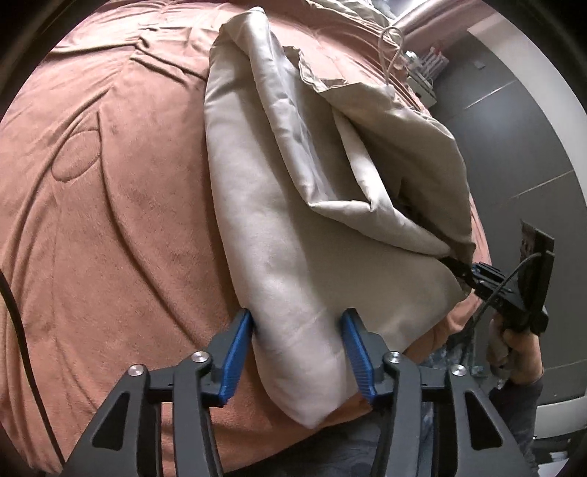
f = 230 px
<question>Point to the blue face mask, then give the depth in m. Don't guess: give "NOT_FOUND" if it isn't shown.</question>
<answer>NOT_FOUND</answer>
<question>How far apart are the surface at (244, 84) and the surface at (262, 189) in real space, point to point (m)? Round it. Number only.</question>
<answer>0.11</answer>
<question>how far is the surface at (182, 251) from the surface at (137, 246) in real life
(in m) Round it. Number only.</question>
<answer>0.03</answer>
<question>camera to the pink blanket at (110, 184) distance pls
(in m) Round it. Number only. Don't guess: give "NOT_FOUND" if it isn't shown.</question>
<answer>0.12</answer>
